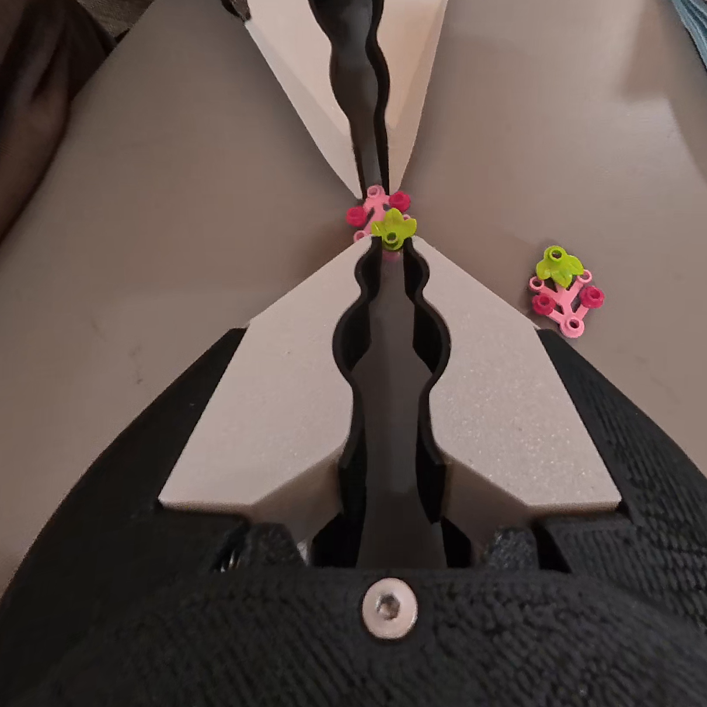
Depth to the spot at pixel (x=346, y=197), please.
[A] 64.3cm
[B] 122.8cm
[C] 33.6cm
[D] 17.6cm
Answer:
[D] 17.6cm
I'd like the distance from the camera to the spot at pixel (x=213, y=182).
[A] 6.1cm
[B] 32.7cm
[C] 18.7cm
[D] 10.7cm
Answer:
[C] 18.7cm
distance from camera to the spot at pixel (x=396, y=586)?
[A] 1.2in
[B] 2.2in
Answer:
[B] 2.2in
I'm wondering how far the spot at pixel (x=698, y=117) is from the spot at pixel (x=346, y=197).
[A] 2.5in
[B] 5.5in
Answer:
[B] 5.5in
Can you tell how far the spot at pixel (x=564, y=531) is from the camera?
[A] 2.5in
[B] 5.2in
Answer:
[A] 2.5in
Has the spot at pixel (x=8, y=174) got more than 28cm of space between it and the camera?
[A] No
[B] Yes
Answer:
[A] No
